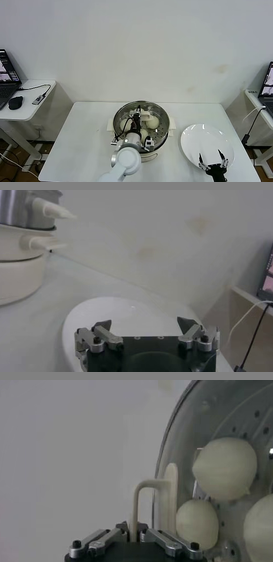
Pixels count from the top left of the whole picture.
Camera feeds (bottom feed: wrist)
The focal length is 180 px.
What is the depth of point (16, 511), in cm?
51.1
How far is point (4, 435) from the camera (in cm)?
50.9
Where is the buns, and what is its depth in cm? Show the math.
Pixel: (225, 468)
Edges: (215, 499), (233, 438)
Size in the image = √((233 − 215)² + (499 − 438)²) = 64 px
Physical size ≈ 7.6 cm
Distance from the camera = focal length × physical size ÷ size in the image = 180 × 7.6 ÷ 64 = 21.4 cm
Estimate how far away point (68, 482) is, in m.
0.523
